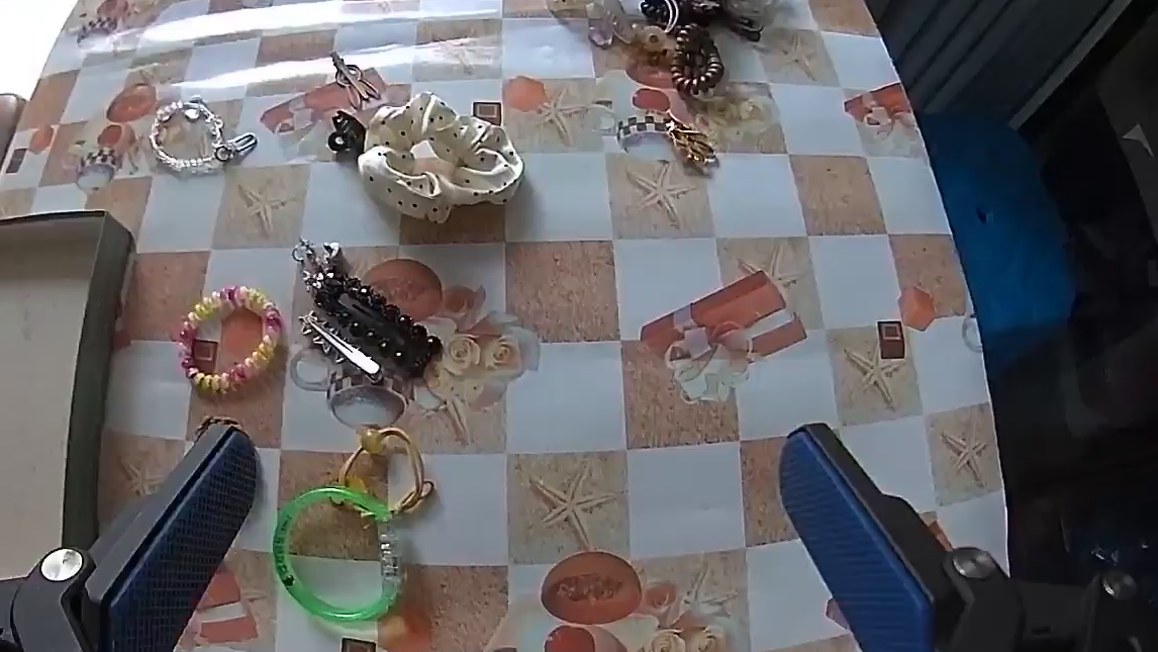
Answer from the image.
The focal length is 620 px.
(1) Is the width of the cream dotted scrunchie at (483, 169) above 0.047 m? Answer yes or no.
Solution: yes
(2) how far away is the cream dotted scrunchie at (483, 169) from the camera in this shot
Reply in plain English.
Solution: Roughly 0.386 m from the viewpoint.
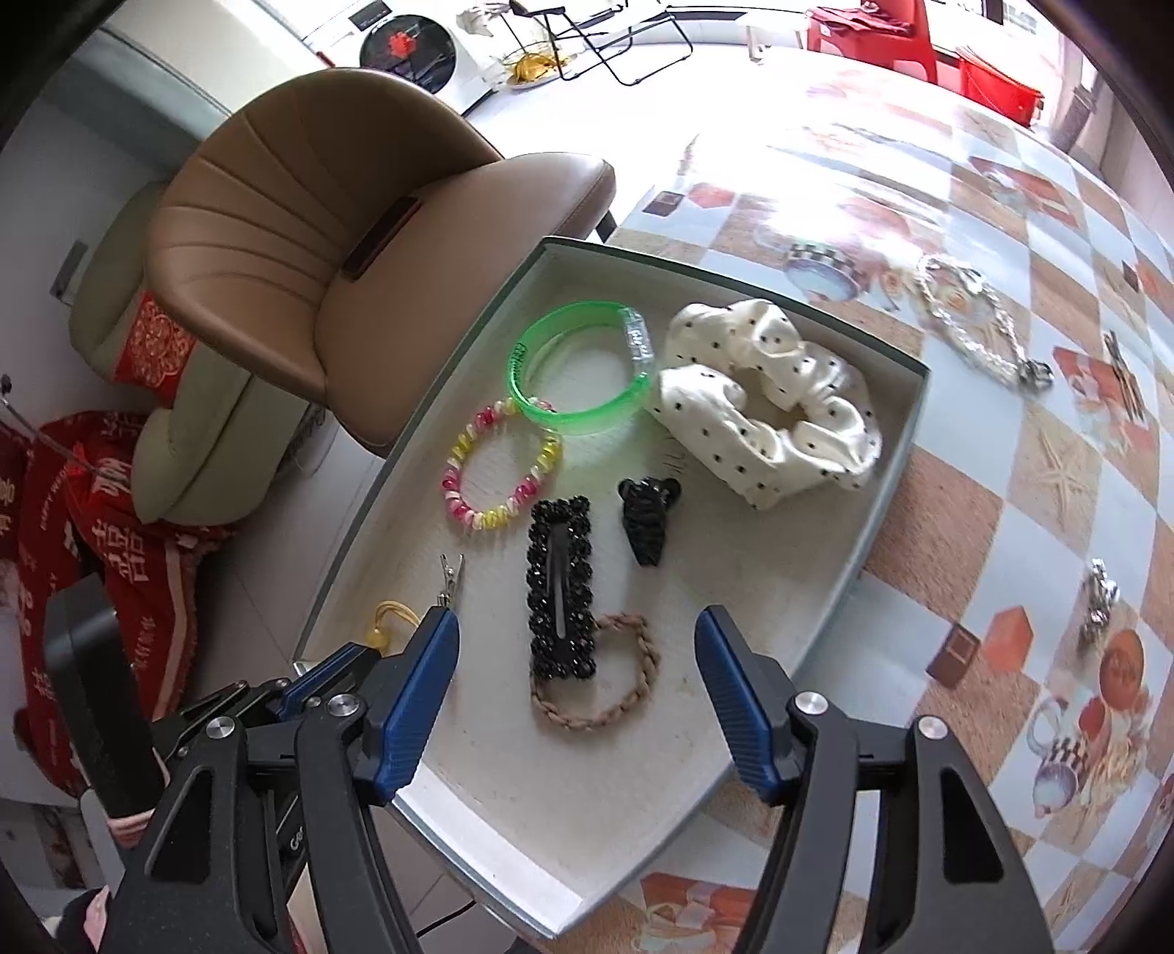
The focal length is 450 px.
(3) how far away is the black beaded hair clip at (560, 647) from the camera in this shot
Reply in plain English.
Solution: Roughly 0.186 m from the viewpoint.
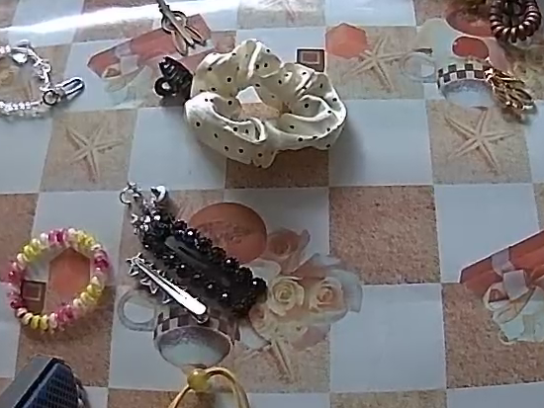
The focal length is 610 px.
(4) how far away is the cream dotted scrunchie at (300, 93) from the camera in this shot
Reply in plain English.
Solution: Roughly 0.385 m from the viewpoint.
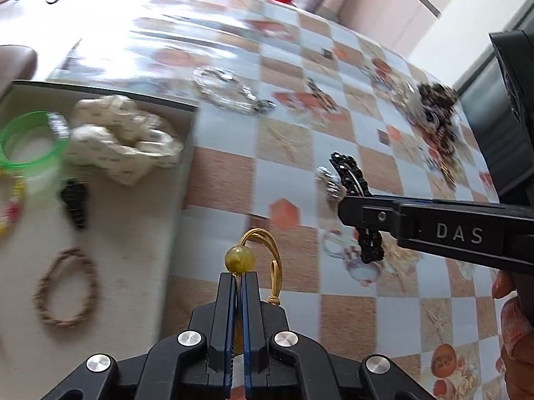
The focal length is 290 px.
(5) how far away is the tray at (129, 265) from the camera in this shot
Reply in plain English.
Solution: Roughly 0.207 m from the viewpoint.
